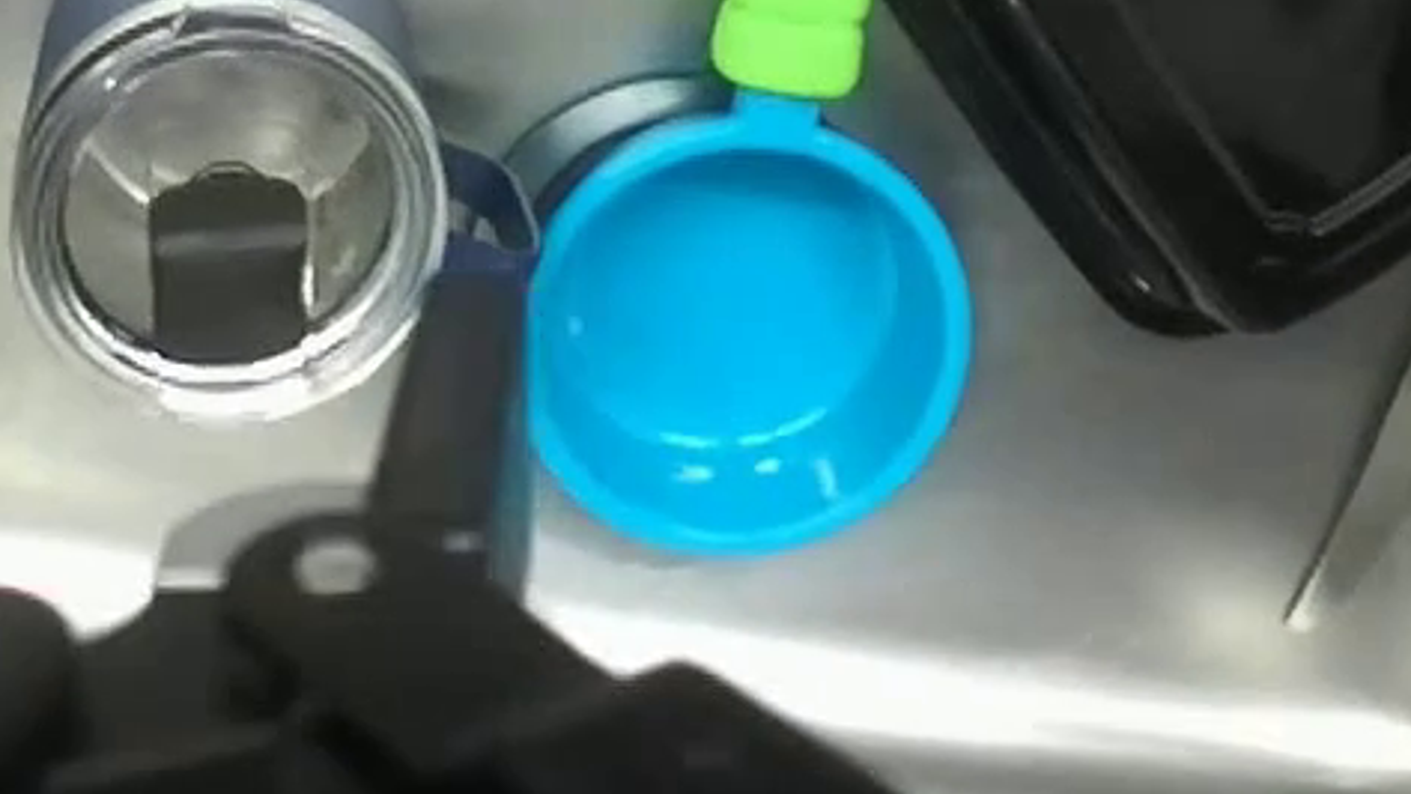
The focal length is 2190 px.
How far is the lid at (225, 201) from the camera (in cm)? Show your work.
Real size: about 8.5 cm
Opposite edges: (22, 201), (448, 201)
Apparent size = 448 - 22 = 426 px
Distance from the camera = focal length * real size / apparent size = 2190 * 8.5 / 426 = 43.7 cm
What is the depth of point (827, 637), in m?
0.629
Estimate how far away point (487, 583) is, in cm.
11.5
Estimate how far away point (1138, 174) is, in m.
0.546
